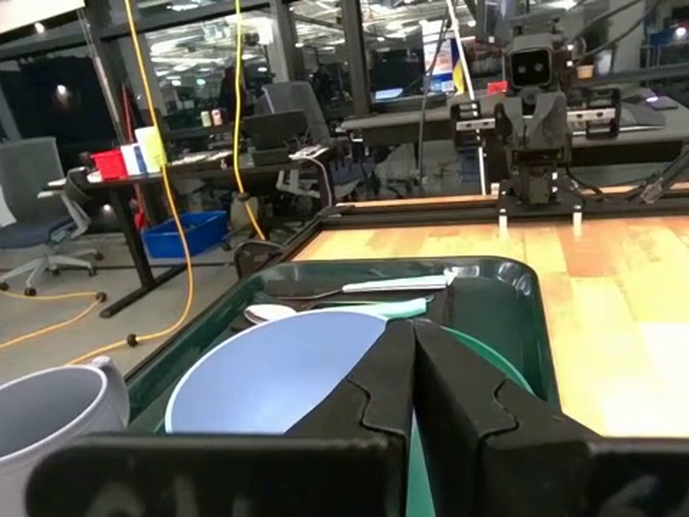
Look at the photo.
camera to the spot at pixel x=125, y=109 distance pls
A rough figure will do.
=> 358cm
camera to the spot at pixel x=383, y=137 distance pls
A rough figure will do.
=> 120cm
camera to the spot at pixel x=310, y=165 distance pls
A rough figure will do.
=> 242cm
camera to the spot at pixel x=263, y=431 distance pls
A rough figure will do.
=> 31cm
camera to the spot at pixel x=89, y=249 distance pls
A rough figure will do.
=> 394cm
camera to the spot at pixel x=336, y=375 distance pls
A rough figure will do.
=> 33cm
